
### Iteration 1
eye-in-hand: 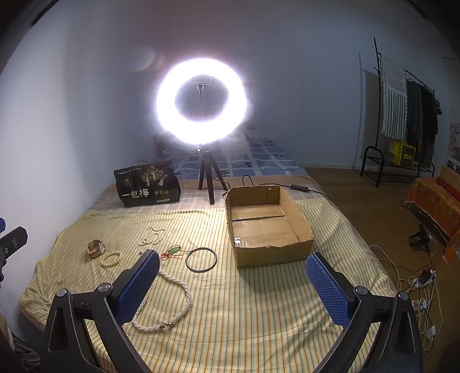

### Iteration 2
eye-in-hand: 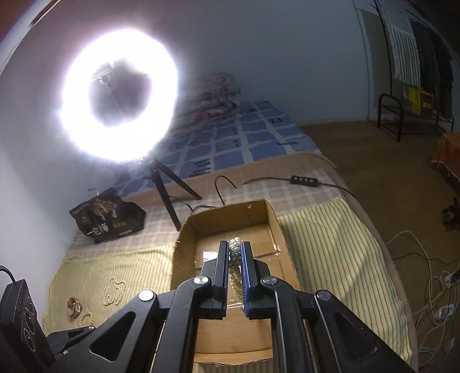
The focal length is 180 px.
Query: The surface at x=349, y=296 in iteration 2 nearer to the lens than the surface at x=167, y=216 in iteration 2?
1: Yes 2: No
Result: 1
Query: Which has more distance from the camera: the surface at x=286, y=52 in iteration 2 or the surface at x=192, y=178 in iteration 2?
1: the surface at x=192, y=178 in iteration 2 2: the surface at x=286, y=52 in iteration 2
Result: 2

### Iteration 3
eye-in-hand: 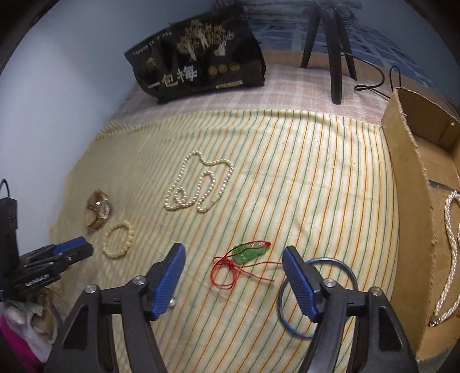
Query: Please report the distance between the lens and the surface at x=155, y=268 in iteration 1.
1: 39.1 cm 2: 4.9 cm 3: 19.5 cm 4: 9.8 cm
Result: 4
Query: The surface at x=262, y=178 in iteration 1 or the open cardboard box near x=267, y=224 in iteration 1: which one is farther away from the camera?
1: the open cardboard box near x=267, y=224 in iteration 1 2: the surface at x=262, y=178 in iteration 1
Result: 2
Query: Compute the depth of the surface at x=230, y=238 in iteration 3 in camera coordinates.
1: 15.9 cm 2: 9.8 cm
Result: 1
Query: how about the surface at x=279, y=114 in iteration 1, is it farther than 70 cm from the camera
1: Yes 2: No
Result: 1
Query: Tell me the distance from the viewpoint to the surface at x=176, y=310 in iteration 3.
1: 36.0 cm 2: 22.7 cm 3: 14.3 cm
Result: 3
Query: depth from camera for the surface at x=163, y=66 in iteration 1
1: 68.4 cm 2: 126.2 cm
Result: 2
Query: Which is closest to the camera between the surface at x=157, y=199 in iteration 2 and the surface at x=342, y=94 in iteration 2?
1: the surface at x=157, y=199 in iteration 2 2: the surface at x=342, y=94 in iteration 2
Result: 1
